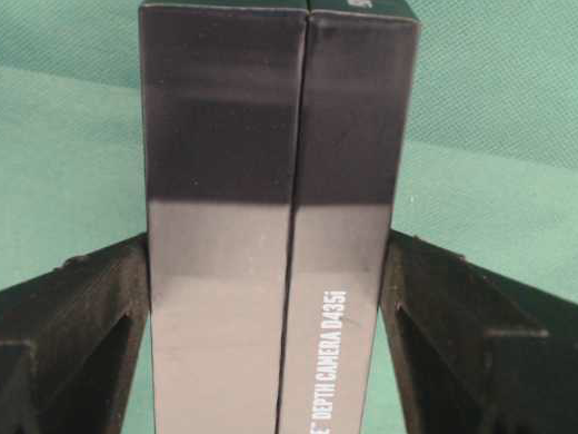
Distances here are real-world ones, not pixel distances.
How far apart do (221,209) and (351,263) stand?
0.028 metres

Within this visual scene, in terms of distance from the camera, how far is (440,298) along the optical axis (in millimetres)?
117

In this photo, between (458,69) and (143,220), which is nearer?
(458,69)

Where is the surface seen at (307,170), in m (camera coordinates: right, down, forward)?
(0.003, -0.008, 0.130)

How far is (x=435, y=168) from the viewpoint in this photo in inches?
9.83

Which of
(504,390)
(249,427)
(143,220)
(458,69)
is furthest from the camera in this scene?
(143,220)

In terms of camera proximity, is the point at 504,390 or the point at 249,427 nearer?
the point at 504,390

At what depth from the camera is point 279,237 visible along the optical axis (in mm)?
137

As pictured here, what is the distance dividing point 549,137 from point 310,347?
13.0cm

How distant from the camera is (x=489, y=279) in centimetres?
12.2

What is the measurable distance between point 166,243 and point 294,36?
0.046 m

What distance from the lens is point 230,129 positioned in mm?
125

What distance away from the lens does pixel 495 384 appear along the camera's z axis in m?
0.095

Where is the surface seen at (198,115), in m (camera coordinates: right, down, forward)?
(-0.016, -0.017, 0.124)

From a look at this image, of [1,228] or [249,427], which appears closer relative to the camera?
[249,427]

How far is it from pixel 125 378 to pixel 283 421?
47 mm

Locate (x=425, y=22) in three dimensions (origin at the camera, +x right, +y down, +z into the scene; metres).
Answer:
(0.043, -0.062, 0.231)

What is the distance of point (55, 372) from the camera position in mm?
105

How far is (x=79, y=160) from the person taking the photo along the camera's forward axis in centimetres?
25.7

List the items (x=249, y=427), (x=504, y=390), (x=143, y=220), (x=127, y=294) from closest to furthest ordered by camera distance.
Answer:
(x=504, y=390) → (x=127, y=294) → (x=249, y=427) → (x=143, y=220)

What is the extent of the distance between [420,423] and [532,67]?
146 millimetres

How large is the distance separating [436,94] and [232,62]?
0.134 m

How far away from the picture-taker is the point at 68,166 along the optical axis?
259mm
